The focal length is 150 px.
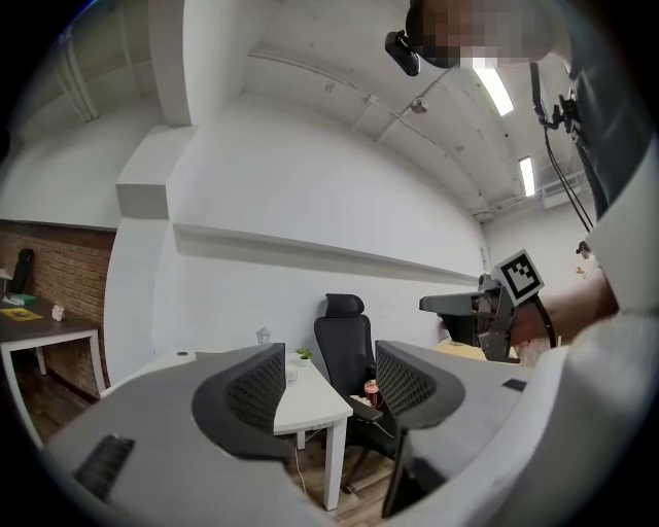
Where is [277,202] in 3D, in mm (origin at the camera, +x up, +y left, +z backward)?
(411, 352, -966)

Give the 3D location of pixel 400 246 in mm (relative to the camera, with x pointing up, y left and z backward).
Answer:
(160, -652, -1375)

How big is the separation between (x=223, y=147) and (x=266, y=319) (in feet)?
4.262

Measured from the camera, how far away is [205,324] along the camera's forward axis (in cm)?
76.9

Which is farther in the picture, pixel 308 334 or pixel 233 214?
pixel 308 334

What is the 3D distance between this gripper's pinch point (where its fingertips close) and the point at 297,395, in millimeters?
556

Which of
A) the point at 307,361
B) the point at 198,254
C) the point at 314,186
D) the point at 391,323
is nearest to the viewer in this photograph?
the point at 307,361

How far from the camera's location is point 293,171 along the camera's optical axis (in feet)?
3.508

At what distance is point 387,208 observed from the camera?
1.420 m

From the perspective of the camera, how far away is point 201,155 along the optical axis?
30.75 inches

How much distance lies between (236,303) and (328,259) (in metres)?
0.729

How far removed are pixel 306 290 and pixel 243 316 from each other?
1.493ft

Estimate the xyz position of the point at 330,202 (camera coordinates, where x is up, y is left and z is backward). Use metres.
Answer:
(0.472, 0.002, -1.143)

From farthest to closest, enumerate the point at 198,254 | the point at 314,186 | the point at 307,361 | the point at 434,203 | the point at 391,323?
the point at 434,203 > the point at 391,323 > the point at 314,186 > the point at 198,254 > the point at 307,361

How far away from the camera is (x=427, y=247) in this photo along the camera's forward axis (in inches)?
62.68

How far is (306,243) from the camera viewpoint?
3.366 ft

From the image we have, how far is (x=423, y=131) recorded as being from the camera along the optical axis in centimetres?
152.6

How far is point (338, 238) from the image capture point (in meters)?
1.103

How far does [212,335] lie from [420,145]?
310.7 cm

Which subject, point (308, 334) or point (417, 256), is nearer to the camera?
point (308, 334)

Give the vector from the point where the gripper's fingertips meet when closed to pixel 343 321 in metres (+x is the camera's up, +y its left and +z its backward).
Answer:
(-0.354, -0.084, -0.935)

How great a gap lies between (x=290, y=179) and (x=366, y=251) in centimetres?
78.8

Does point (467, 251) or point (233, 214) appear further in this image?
point (467, 251)

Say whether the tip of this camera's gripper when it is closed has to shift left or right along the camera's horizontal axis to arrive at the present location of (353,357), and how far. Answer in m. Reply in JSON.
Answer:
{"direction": "right", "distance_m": 0.149}

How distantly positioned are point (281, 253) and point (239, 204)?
0.432m

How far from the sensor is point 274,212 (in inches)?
37.19

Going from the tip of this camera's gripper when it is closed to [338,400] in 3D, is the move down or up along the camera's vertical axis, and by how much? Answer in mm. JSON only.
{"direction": "down", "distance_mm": 423}
